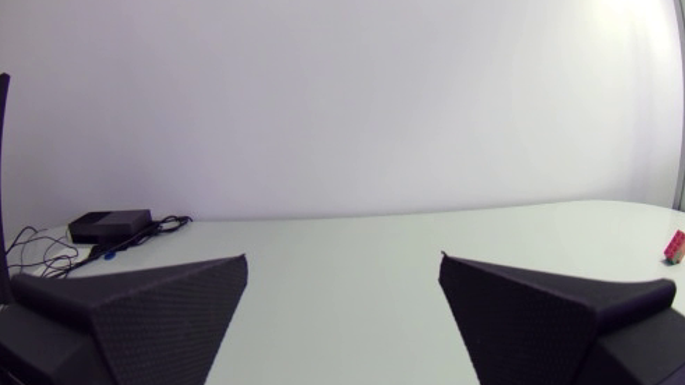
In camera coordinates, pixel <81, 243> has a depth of 0.629 m.
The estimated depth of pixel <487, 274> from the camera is 0.081 m.
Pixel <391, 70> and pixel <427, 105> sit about 0.121 m from each other.
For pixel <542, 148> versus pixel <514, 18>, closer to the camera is pixel <514, 18>.
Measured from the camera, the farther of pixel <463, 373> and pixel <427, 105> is pixel <427, 105>.
